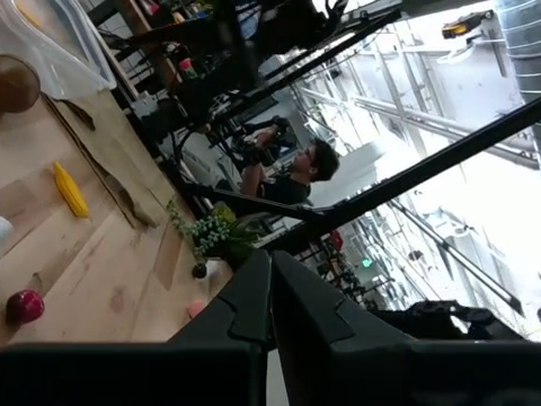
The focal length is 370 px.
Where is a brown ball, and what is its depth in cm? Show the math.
Position in the image: (7, 84)
Edges: (9, 54), (9, 113)
Span in the image = 113 - 54 = 59 px
Actual span ≈ 5.6 cm
Distance = focal length × actual span / span in the image = 370 × 5.6 / 59 = 35.1 cm
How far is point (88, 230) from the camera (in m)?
0.396
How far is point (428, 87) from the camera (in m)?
3.873
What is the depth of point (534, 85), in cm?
217.1
